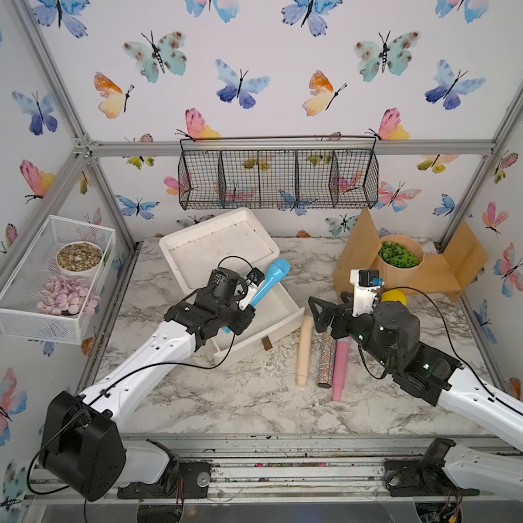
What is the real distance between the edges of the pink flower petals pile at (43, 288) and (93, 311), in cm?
9.9
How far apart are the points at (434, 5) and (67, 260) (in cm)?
98.6
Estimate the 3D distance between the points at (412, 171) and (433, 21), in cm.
39.6
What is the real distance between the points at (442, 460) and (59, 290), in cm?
81.8
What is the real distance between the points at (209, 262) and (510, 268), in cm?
83.3
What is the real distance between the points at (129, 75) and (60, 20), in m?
0.162
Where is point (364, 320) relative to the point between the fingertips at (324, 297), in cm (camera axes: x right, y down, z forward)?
6.0, 3.8, -9.9
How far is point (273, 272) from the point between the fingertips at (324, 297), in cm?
15.8
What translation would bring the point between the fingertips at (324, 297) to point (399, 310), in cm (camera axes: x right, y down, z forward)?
9.4, 1.1, -18.4
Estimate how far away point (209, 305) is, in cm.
62.1
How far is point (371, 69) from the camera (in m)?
0.824
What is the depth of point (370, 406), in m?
0.863
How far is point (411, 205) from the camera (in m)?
1.139
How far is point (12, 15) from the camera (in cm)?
69.8
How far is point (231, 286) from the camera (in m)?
0.640
